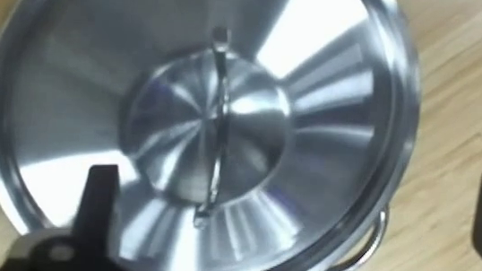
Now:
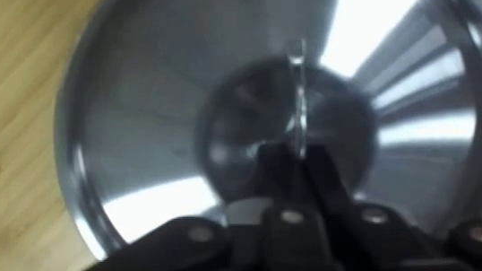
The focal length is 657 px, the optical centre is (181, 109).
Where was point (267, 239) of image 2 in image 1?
on the gripper
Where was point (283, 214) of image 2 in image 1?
on the gripper
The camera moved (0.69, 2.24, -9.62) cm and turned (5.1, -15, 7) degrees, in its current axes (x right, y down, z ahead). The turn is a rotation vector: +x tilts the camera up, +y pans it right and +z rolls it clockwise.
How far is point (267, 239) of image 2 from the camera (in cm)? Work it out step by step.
Same point in image 1: it moves with the camera, so can't triangulate
Depth ~ 11.9 cm
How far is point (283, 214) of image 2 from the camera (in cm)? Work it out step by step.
Same point in image 1: it moves with the camera, so can't triangulate
Depth ~ 12.8 cm
